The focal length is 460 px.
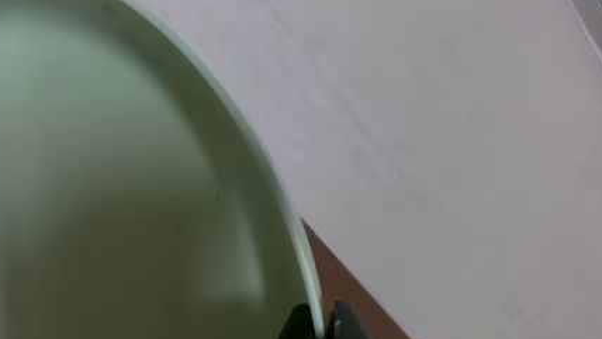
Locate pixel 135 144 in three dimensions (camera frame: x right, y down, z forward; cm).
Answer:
(-3.6, -0.6, 10.1)

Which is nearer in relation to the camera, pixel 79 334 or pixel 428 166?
pixel 79 334

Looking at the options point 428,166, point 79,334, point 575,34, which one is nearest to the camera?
point 79,334

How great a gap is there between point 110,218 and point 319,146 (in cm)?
39.7

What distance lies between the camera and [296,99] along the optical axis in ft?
1.555

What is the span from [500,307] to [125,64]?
572mm

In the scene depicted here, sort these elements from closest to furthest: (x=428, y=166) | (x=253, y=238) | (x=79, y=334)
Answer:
(x=253, y=238) < (x=79, y=334) < (x=428, y=166)

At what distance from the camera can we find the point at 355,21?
0.412 meters

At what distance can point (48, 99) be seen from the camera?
10.6cm

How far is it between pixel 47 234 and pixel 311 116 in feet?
1.237

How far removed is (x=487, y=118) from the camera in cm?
42.8

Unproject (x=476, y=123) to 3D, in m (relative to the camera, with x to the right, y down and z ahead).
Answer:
(0.168, -0.044, 0.434)

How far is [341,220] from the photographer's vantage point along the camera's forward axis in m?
0.548

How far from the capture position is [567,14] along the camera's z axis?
363mm

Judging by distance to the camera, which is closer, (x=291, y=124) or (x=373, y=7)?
(x=373, y=7)

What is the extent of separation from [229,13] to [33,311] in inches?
14.57

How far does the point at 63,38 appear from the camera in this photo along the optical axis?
0.327 ft

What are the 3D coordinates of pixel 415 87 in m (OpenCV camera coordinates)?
(0.109, -0.077, 0.431)

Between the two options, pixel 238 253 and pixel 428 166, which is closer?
pixel 238 253

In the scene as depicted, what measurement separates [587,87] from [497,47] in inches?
3.42

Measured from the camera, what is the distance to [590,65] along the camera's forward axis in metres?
0.379

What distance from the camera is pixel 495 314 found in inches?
22.25

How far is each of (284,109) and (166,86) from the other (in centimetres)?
39.2
